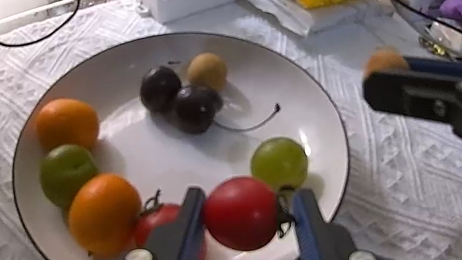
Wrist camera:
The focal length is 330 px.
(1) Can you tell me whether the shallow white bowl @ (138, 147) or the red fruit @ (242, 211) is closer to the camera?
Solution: The red fruit.
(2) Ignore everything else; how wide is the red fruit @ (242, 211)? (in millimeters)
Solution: 25 mm.
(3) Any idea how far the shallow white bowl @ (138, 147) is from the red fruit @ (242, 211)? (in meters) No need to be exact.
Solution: 0.10 m.
